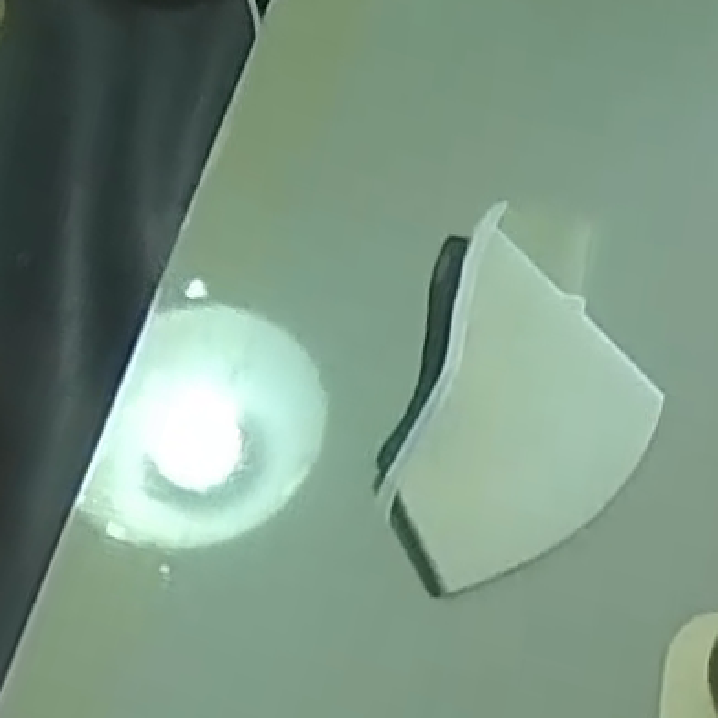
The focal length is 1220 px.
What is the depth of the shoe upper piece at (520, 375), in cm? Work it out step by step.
Edge pixels: (438, 256), (626, 482)
Real span ≈ 7.1 cm
Span in the image = √((626 − 438)² + (482 − 256)²) = 294 px
Distance from the camera = focal length × real span / span in the image = 1220 × 7.1 / 294 = 29.5 cm
